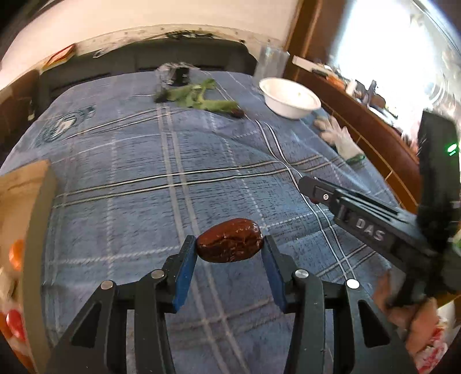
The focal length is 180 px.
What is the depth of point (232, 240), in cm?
10.9
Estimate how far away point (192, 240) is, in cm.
11.2
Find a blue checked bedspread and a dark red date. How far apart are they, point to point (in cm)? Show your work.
Blue checked bedspread: at (201, 149), depth ~ 22.4 cm
Dark red date: at (229, 244), depth ~ 10.9 cm
Difference across the image ~ 9.6 cm
Depth difference = 22.4 - 10.9 = 11.5 cm
Distance = sqrt(difference across the image**2 + depth difference**2) = sqrt(9.6**2 + 11.5**2) = 15.0 cm
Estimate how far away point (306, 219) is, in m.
0.19
